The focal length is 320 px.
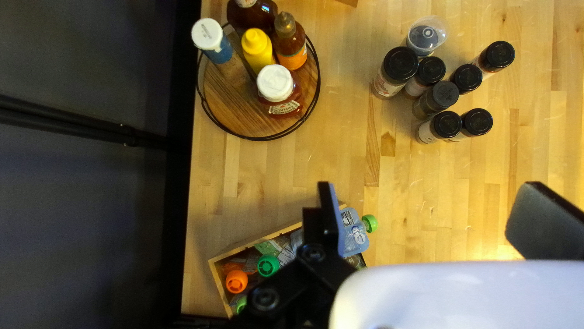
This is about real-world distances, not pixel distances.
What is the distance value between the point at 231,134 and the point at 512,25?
1.912 feet

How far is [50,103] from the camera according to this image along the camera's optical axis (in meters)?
0.524

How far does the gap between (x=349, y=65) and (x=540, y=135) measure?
38.6cm

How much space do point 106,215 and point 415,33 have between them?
2.168 ft

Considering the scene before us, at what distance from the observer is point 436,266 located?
0.081 m

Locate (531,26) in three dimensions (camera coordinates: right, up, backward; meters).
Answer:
(0.462, 0.275, -0.610)

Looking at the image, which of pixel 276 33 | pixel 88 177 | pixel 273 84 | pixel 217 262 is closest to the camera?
pixel 273 84

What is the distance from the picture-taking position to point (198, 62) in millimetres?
653

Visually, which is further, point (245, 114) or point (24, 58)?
point (245, 114)

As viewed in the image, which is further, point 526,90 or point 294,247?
point 526,90

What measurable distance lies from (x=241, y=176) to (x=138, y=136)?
10.96 inches

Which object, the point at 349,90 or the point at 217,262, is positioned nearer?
the point at 217,262

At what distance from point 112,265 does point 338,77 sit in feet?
1.991

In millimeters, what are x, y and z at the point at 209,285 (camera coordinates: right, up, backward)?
(-165, -234, -651)

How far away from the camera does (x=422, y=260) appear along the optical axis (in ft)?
2.016

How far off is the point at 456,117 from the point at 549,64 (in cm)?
27.0

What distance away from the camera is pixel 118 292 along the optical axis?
68.8 cm

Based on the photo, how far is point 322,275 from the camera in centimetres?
9.7

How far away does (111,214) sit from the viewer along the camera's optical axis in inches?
25.96

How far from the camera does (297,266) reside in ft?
0.347

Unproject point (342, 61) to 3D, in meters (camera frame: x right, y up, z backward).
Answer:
(0.104, 0.218, -0.641)

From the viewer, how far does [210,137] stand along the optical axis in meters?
0.660

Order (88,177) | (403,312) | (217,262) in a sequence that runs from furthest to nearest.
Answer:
(88,177) → (217,262) → (403,312)
